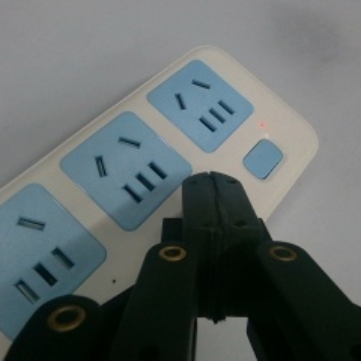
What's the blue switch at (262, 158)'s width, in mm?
11 mm

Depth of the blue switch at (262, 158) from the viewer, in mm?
129 mm

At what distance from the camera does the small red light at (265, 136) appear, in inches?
5 in

